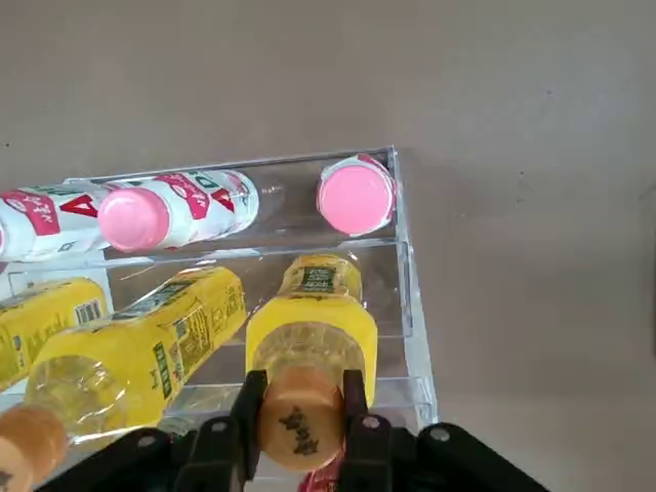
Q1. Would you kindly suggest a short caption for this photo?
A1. Bottles in a clear divided container

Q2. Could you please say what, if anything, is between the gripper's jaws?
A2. The orange cap of a yellow bottle is between the gripper's jaws.

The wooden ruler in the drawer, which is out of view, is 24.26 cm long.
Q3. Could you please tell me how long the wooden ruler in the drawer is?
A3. The wooden ruler is 24.26 cm long.

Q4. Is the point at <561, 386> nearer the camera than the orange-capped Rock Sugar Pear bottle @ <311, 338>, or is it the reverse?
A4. orange-capped Rock Sugar Pear bottle @ <311, 338>

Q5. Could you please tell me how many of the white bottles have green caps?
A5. None of them do, as the caps visible on the white bottles are pink.

